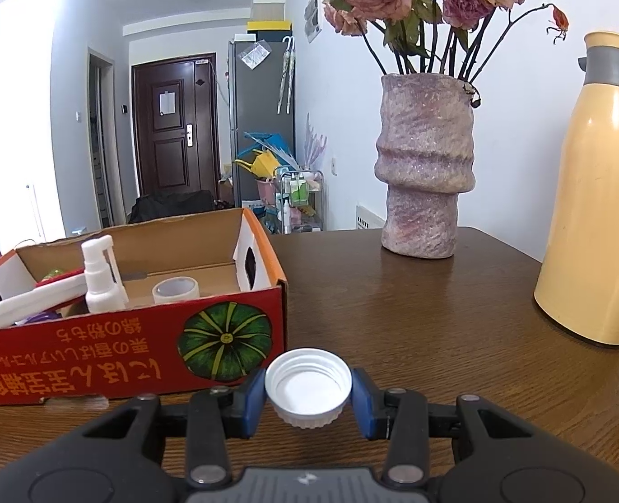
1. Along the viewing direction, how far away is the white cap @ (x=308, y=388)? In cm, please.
12.0 cm
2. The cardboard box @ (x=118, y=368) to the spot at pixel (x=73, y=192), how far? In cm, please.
301.7 cm
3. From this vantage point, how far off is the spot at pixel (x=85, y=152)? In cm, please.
264.9 cm
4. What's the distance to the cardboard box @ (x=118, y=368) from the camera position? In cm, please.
18.0 cm
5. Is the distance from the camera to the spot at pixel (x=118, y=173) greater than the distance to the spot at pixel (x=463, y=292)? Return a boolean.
True
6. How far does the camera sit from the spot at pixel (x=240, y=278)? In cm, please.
35.0 cm
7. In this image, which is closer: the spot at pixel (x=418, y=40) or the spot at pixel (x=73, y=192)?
The spot at pixel (x=418, y=40)
